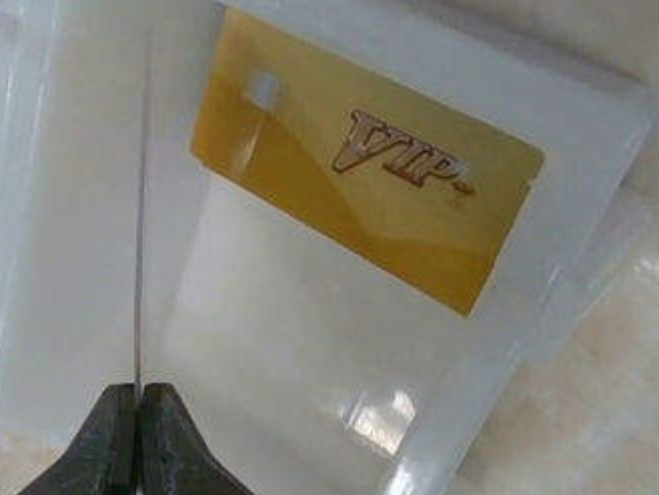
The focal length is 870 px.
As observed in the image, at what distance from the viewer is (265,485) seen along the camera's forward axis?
280mm

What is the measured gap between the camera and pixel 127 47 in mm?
195

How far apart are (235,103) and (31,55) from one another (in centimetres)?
5.5

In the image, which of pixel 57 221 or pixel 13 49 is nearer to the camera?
pixel 13 49

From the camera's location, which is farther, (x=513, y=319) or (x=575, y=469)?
(x=575, y=469)

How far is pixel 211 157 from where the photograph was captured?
0.23 meters

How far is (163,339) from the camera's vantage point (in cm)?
28.6

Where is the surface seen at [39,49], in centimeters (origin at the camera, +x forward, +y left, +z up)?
(18.1, 6.3, 4.3)

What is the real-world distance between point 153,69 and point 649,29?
0.360 ft

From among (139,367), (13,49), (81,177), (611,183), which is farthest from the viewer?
(139,367)

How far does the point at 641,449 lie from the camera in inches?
8.84

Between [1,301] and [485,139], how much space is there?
121 mm

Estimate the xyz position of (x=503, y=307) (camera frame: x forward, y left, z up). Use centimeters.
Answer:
(14.7, -2.7, -1.0)

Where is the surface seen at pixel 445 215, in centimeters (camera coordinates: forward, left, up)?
(20.1, -2.5, 0.7)

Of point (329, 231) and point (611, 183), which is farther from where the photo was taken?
point (329, 231)

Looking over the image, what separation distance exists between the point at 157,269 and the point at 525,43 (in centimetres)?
12.1

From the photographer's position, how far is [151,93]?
0.694 feet

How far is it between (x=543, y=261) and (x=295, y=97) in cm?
8.8

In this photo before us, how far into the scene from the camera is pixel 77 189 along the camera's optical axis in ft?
0.68

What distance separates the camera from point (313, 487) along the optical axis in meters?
0.27

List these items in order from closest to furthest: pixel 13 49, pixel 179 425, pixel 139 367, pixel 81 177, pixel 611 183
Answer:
pixel 179 425 < pixel 611 183 < pixel 13 49 < pixel 81 177 < pixel 139 367

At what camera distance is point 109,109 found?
20.2 centimetres

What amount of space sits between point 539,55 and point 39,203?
11.9 cm
